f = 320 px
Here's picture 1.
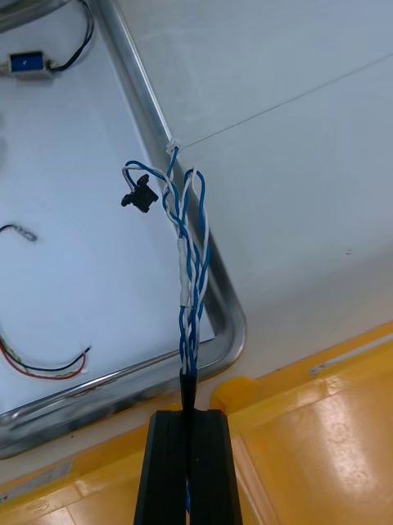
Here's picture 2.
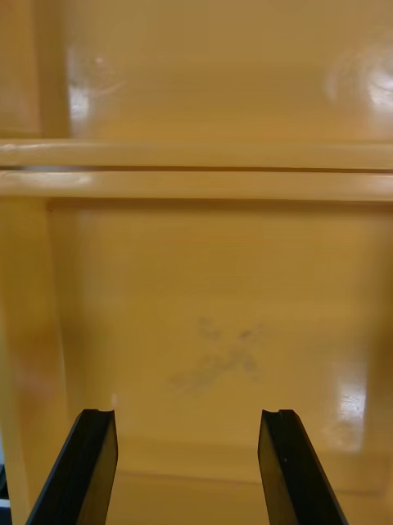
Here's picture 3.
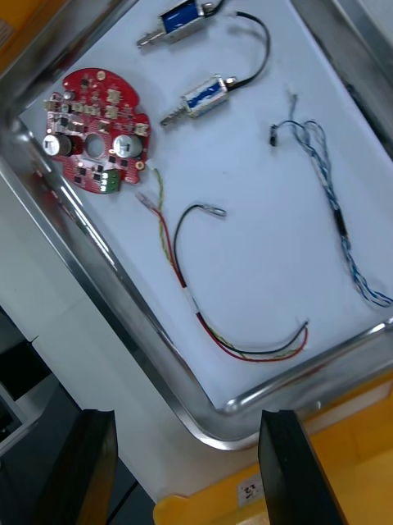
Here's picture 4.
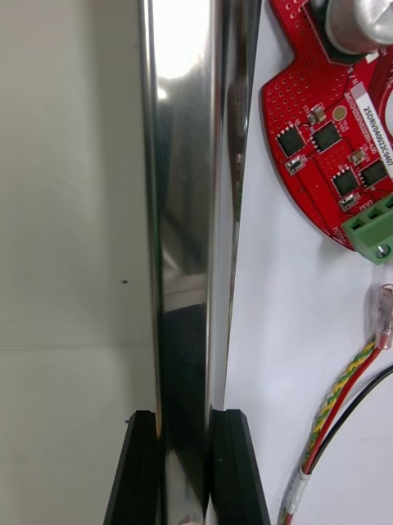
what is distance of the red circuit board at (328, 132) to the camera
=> 3.7 inches.
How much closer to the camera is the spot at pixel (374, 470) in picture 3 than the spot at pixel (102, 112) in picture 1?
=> 3.0 inches.
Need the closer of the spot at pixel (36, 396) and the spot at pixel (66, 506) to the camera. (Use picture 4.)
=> The spot at pixel (36, 396).
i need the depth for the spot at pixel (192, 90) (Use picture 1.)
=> 10.7 inches.
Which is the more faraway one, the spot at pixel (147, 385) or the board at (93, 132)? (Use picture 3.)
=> The spot at pixel (147, 385).
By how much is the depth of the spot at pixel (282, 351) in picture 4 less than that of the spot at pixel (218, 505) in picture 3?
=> 5.4 inches.
